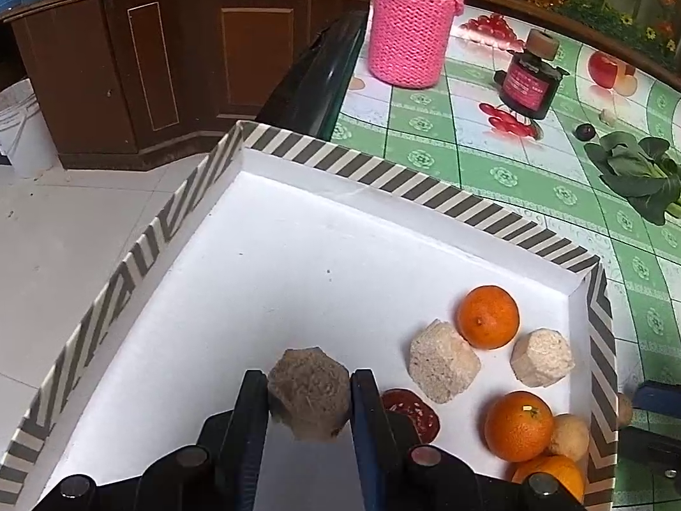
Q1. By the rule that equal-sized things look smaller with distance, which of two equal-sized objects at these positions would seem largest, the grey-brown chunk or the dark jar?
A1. The grey-brown chunk.

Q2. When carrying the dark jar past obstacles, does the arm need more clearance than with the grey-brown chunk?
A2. Yes.

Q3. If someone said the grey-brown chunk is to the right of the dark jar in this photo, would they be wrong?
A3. Yes.

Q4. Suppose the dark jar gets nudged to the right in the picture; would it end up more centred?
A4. No.

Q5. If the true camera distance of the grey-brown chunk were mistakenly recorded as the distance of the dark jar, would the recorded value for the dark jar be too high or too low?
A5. Too low.

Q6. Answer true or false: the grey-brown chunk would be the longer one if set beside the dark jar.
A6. False.

